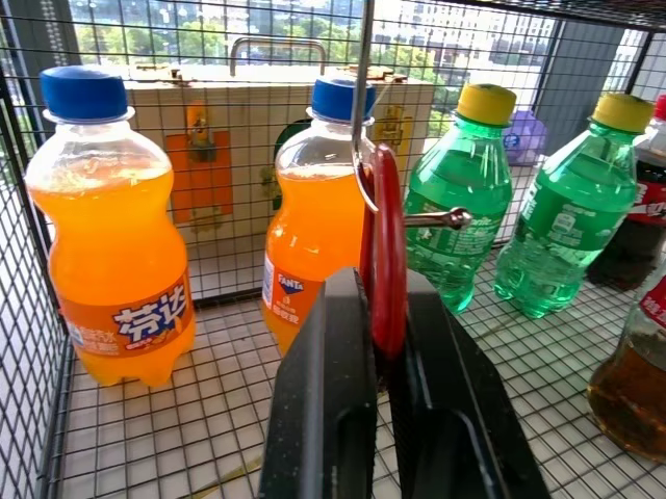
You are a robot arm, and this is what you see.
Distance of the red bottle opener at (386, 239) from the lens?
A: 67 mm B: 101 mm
A
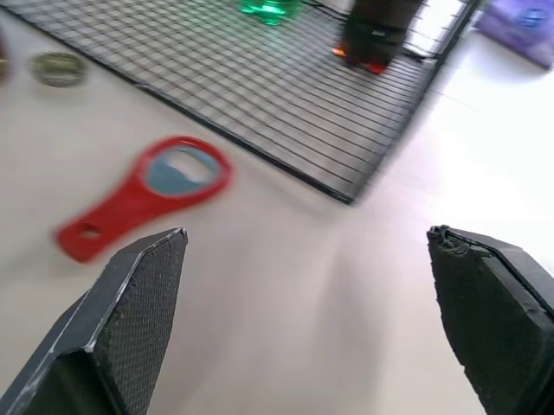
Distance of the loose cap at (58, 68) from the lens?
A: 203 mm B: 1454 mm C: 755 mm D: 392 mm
A
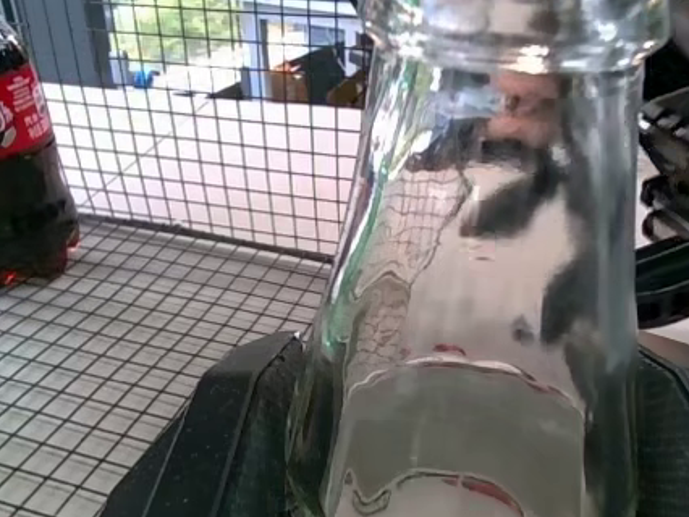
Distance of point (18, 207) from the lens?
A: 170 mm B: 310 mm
B
